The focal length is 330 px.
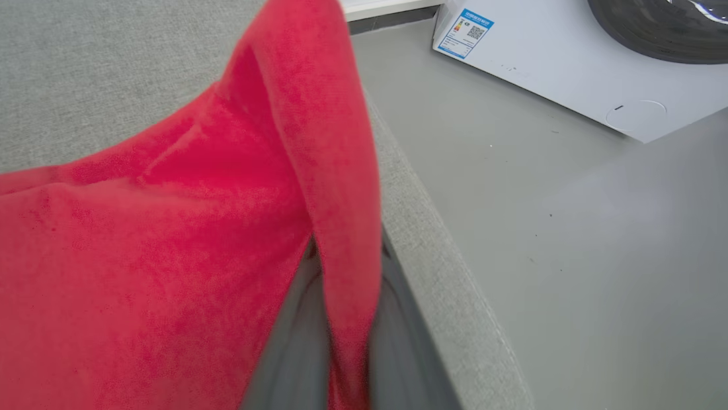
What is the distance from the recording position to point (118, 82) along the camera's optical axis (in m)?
0.162

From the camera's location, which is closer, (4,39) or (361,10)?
(4,39)

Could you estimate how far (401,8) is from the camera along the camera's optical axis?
0.648m

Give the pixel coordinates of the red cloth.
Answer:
[155,232]

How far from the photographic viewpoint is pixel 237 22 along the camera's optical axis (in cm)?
20.1

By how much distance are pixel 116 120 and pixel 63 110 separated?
0.025 meters

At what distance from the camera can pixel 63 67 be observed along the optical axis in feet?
0.509

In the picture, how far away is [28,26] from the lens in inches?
6.19

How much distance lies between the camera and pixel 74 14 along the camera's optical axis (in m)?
0.168

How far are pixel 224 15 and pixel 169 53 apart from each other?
49mm

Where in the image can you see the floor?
(584, 252)

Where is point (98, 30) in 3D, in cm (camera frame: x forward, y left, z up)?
(16.9, 15.4, 10.1)

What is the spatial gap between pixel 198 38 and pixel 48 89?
84 mm

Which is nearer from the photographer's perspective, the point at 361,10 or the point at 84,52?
the point at 84,52

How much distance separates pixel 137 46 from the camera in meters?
0.173

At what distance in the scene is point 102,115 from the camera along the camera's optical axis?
0.153 metres

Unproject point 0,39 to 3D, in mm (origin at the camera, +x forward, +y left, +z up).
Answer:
(150, 198, 90)

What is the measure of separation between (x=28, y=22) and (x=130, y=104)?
0.270 feet
